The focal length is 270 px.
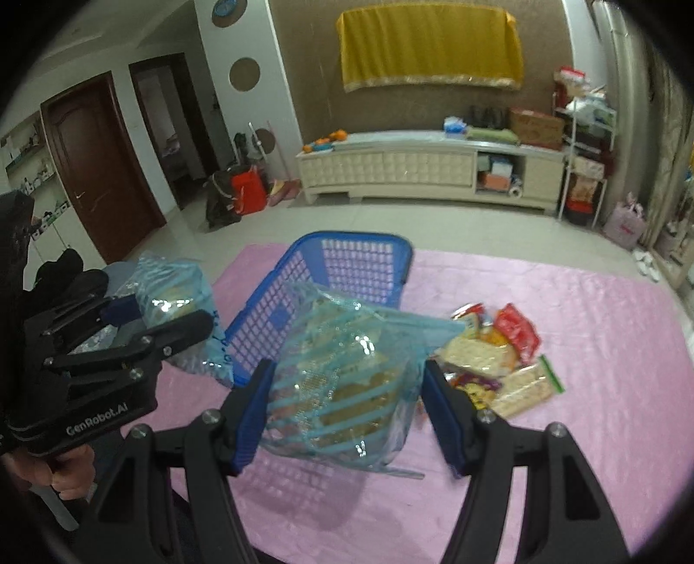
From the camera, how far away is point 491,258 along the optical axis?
0.456 m

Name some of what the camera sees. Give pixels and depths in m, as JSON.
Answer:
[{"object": "seemingly empty blue basket", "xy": [347, 264], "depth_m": 0.396}]

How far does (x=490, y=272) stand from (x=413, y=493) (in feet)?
1.246

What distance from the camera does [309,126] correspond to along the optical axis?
5.468 ft

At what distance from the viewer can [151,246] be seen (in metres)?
1.970

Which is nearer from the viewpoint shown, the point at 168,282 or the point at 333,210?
the point at 168,282

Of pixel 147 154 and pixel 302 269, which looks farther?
pixel 147 154

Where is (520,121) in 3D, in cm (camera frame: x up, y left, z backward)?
(96.2, -95.4, -100.1)

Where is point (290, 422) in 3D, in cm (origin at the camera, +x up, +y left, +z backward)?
(-4.3, 1.9, -8.1)

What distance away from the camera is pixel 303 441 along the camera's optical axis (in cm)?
7.8

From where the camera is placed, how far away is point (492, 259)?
0.454 meters

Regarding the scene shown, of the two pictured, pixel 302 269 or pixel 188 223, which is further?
pixel 188 223

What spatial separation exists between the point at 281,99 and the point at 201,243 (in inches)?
47.92

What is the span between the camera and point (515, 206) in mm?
1350

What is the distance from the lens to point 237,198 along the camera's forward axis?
173.2cm

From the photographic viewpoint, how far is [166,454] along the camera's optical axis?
53 mm

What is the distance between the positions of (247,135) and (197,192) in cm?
155.7

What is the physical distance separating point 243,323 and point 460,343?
0.262 m
